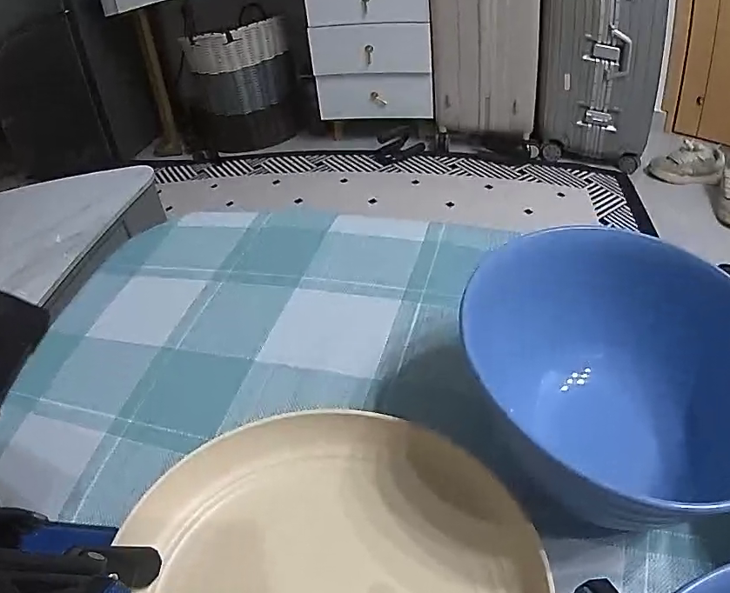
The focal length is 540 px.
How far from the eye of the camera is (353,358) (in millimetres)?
318

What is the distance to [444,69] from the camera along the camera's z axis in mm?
1432

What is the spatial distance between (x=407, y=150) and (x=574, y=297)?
1.37 m

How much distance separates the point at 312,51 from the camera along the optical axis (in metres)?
1.46

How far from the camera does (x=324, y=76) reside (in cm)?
151.1

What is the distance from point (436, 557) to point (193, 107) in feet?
5.95

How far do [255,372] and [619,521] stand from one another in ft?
0.72

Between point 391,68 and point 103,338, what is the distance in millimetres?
1336

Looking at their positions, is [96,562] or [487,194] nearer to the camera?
[96,562]

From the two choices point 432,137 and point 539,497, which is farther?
point 432,137

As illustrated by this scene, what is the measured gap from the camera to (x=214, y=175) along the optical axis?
159.2cm

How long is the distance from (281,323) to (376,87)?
1334 mm

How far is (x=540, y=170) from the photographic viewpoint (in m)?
1.46

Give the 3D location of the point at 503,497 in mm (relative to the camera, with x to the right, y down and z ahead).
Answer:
(60, 83, 210)

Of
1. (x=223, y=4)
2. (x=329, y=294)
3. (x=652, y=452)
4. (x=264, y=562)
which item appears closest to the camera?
(x=264, y=562)

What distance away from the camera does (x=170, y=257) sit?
16.81 inches

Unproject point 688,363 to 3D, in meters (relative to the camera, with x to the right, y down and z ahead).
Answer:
(0.173, 0.026, 0.248)

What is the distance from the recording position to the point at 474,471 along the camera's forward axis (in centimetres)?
22.3

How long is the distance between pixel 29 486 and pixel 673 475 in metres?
0.37

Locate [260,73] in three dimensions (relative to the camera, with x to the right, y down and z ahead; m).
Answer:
(-0.311, -0.717, 1.557)

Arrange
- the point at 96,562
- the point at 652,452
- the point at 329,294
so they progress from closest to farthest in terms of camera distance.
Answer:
the point at 96,562
the point at 652,452
the point at 329,294

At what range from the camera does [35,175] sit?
180.8 centimetres

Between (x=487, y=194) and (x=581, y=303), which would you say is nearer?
(x=581, y=303)
